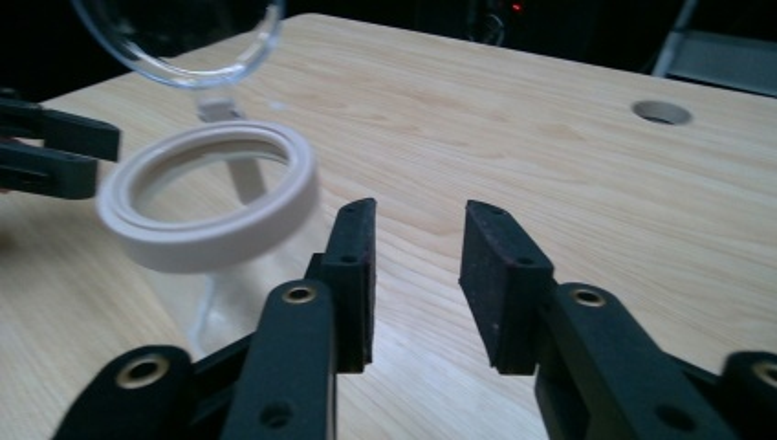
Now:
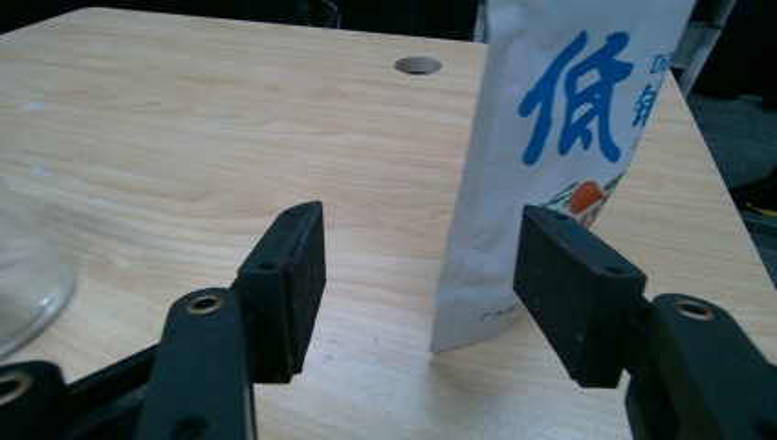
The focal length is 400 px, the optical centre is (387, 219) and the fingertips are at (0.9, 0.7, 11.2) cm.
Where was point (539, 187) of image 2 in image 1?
out of view
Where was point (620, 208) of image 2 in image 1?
out of view
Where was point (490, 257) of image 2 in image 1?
out of view
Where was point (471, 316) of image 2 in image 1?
out of view
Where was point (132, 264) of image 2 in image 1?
[390, 296]
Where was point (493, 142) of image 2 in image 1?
out of view
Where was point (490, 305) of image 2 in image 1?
out of view
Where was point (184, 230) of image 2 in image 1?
[434, 267]
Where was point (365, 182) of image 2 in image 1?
[630, 252]
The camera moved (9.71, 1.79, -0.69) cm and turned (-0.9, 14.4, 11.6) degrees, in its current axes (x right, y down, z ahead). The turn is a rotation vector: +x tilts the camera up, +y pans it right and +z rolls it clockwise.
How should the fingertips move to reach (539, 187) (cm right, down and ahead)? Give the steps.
Same point in image 1: out of view, so can't triangulate
Estimated depth ≈ 13.9 cm
Right of the camera = (x - centre x) * depth / focal length = (539 - 387) * 13.9 / 400 = 5.3 cm
Down from the camera = (y - centre y) * depth / focal length = (187 - 219) * 13.9 / 400 = -1.1 cm
Offset = (right, down, depth) - fingertips = (5.3, -1.1, 13.9) - (0.9, 0.7, 11.2) = (4.4, -1.8, 2.7) cm
Would the fingertips close on that exact spot? no
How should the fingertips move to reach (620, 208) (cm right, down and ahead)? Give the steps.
Same point in image 1: out of view, so can't triangulate
Estimated depth ≈ 24.8 cm
Right of the camera = (x - centre x) * depth / focal length = (620 - 387) * 24.8 / 400 = 14.4 cm
Down from the camera = (y - centre y) * depth / focal length = (208 - 219) * 24.8 / 400 = -0.7 cm
Offset = (right, down, depth) - fingertips = (14.4, -0.7, 24.8) - (0.9, 0.7, 11.2) = (13.5, -1.4, 13.6) cm
Would the fingertips close on that exact spot? no
